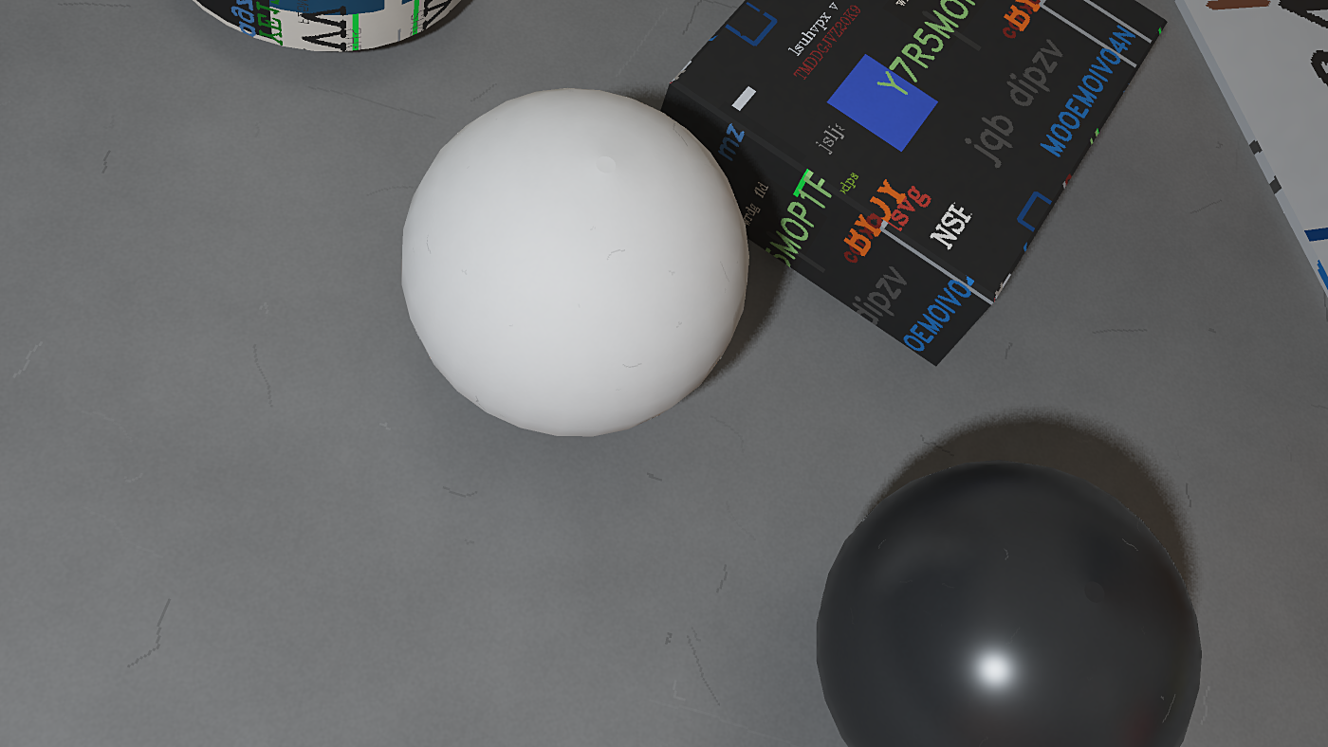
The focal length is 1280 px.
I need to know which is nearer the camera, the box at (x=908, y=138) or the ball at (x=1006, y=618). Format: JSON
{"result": "ball"}

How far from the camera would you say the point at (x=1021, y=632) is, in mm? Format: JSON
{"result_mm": 171}

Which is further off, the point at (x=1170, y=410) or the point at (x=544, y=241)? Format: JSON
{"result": "point at (x=1170, y=410)"}

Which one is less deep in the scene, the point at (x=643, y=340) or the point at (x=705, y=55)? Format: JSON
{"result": "point at (x=643, y=340)"}

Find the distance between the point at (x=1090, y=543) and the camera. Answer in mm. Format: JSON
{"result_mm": 177}

